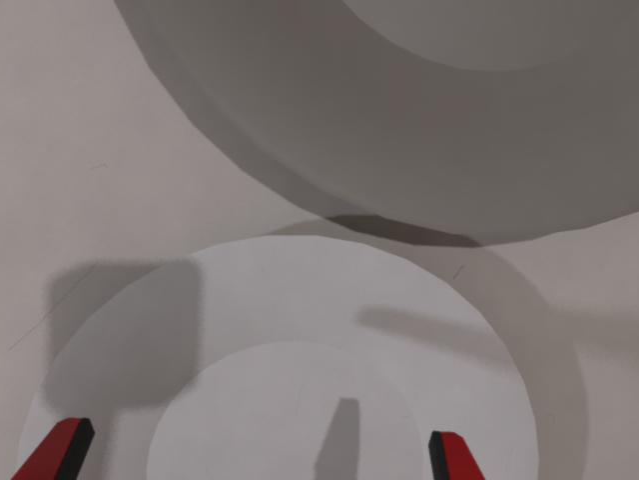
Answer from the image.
> How far from the camera would you say the point at (531, 62) is (centimetres)? A rough figure will do. Write numbers in words.
sixteen centimetres
> What's the camera depth reading for the point at (259, 303) (centimetres)? A rough figure will do. Write numbers in words.
fifteen centimetres
> Distance from the point at (75, 373) to the point at (178, 418) (centimetres)? A rough figure will do. Write numbers in words.
three centimetres
> Estimate the camera's range to the point at (75, 373). Use centimetres. A rough figure will do. Write numbers in words.
fifteen centimetres
> camera to the point at (85, 186) distance pls
Use centimetres. A rough figure will do. Write numbers in words.
fifteen centimetres
> I need the actual distance from the point at (85, 186) to the point at (229, 188), not the on-screen one. Use centimetres. A rough figure will do. Write numbers in words.
four centimetres
> What's the range from the camera to the point at (11, 326) (centimetres)? A rough figure will do. Write numbers in words.
sixteen centimetres
> For the log: distance between the point at (531, 62) and the point at (11, 326) (centimetres)? A rough figure will do. Write numbers in words.
eighteen centimetres
